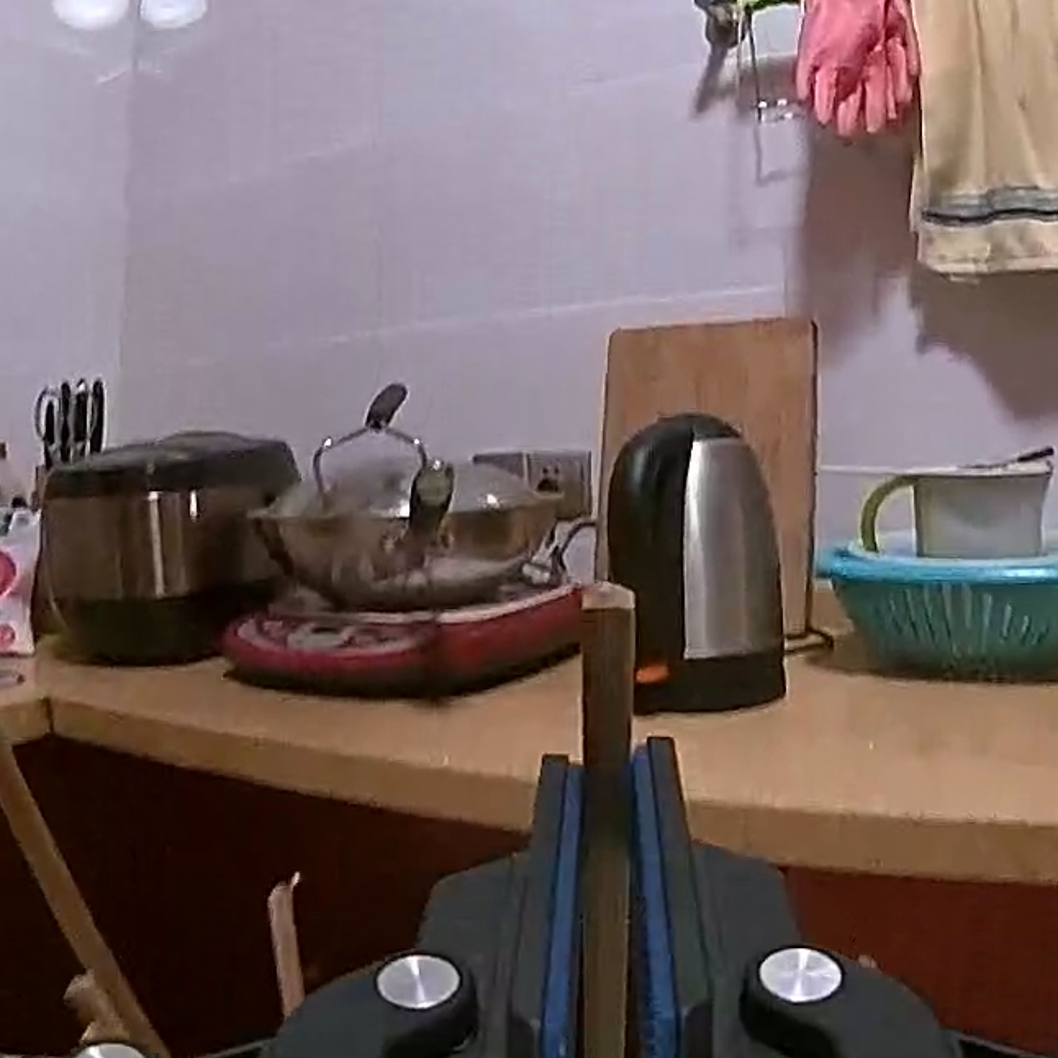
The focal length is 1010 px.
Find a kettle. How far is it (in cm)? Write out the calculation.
Location: (690, 526)
Endpoints: (607, 572), (777, 554)
Span in the image = √((777 − 607)² + (572 − 554)²) = 171 px
Actual span ≈ 14.0 cm
Depth = focal length × actual span / span in the image = 1010 × 14.0 / 171 = 82.7 cm
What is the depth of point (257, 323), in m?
1.452
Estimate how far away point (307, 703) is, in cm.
84.9
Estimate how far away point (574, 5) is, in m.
1.199
